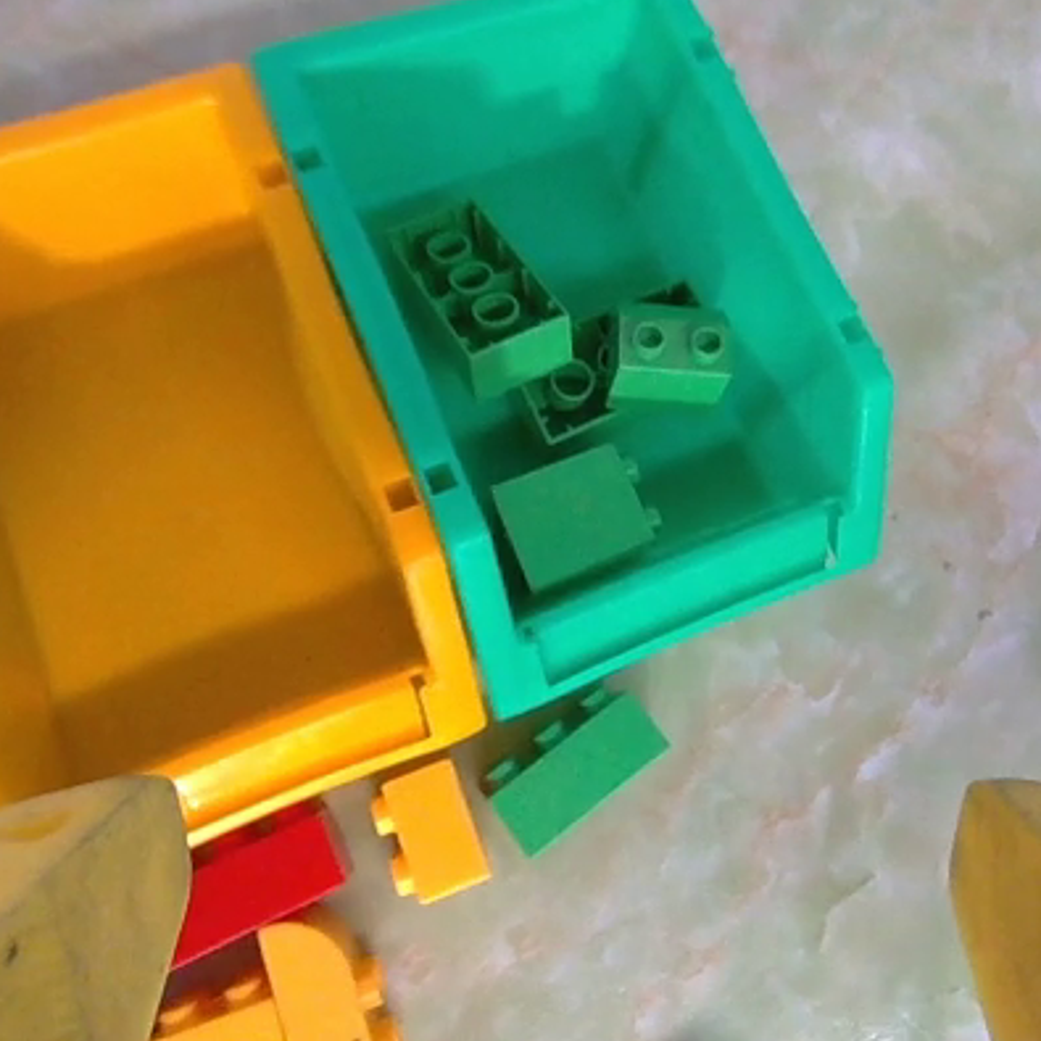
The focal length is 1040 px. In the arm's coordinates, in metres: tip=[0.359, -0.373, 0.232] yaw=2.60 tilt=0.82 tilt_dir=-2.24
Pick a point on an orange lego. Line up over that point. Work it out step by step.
Orange lego: pixel (441, 863)
Where the gripper would land: (468, 765)
Gap right in the image ~ -0.008 m
Gap up in the image ~ -0.024 m
Image right, in the arm's axes = (cos(yaw), sin(yaw)) = (cos(2.60), sin(2.60)) = (-0.857, 0.516)
Image up, in the arm's axes = (-sin(yaw), cos(yaw)) = (-0.516, -0.857)
Move = gap right * image right + gap up * image up = -0.008 * (-0.857, 0.516) + (-0.024) * (-0.516, -0.857) = (0.019, 0.016) m
Target = tip + move = (0.359, -0.373) + (0.019, 0.016) = (0.378, -0.357) m
Length of the move = sqrt(0.019**2 + 0.016**2) = 0.025 m
Lined up before moving (within 0.02 m)? 0.025 >= 0.02, so no
